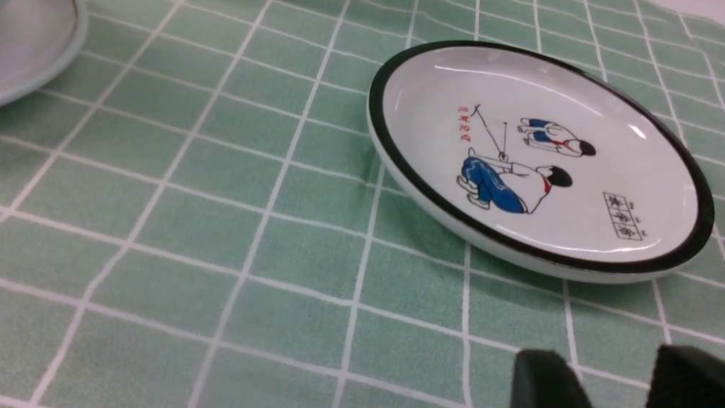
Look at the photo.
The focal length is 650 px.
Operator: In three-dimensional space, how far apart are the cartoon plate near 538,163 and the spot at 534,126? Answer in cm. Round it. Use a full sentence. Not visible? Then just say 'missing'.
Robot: The actual distance between the cartoon plate near 538,163 and the spot at 534,126 is close to 4 centimeters.
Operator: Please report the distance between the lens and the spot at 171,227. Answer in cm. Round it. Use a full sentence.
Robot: The spot at 171,227 lies at roughly 28 centimeters from the camera.
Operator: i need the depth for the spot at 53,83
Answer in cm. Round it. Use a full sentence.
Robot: The distance from the camera to the spot at 53,83 is 33 centimeters.
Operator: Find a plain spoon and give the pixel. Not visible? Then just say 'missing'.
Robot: missing
